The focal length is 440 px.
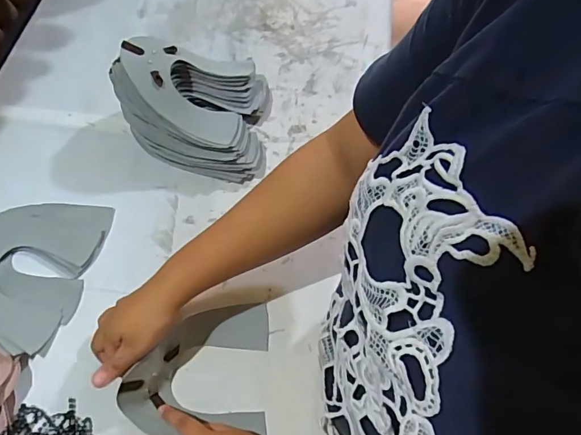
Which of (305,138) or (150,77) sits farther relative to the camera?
(305,138)

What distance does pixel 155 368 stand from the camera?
435mm

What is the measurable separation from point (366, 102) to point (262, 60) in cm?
38.8

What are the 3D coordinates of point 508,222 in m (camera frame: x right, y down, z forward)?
(0.088, 0.002, 0.187)

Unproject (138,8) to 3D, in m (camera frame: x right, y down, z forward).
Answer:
(-0.251, -0.343, 0.721)

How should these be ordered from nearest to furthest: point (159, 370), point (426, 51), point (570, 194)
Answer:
point (570, 194), point (426, 51), point (159, 370)

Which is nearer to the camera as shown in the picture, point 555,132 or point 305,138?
point 555,132

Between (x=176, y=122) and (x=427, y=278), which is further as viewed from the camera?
(x=176, y=122)

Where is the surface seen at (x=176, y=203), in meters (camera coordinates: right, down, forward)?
(-0.145, -0.017, 0.554)

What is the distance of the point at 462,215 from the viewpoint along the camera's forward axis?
201 millimetres

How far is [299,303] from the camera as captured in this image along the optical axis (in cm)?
50.3

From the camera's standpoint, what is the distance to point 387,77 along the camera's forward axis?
0.31m

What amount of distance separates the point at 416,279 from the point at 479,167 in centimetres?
6.2

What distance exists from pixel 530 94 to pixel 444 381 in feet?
0.41

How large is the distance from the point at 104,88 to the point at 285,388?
0.48 meters

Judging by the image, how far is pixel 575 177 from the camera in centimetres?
17.2

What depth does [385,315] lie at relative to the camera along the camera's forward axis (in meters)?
0.23

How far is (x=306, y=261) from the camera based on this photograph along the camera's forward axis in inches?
21.05

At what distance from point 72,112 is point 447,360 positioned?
600 millimetres

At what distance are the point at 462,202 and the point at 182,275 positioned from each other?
0.28 metres

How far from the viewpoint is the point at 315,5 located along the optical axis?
0.73 meters

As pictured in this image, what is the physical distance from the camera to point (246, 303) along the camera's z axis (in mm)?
496

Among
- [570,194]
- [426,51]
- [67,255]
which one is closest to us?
[570,194]
